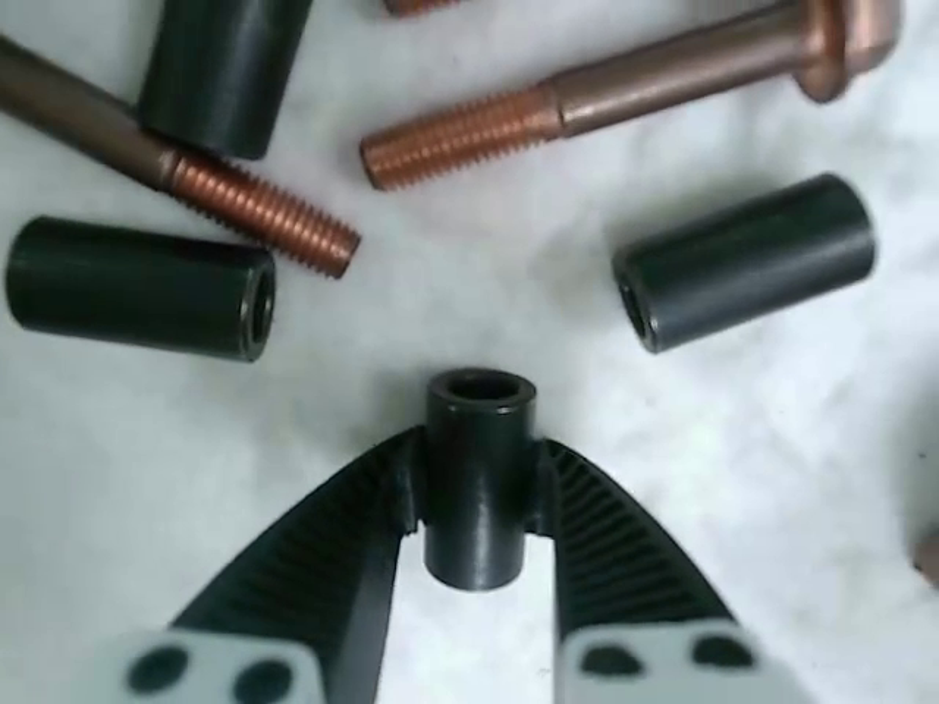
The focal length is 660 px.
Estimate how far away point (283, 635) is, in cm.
8.4
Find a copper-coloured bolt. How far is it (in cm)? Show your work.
Location: (631, 88)
Edge pixels: (361, 140), (898, 32)
Apparent size = √((898 − 361)² + (140 − 32)²) = 548 px
Physical size ≈ 8.8 cm
Distance from the camera = focal length × physical size / apparent size = 660 × 8.8 / 548 = 10.6 cm
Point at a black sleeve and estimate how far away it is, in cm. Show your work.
Location: (477, 506)
Edge pixels: (476, 590), (483, 369)
Apparent size = √((483 − 476)² + (590 − 369)²) = 221 px
Physical size ≈ 4.4 cm
Distance from the camera = focal length × physical size / apparent size = 660 × 4.4 / 221 = 13.1 cm
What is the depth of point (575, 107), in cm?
11.2
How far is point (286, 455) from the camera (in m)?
0.14
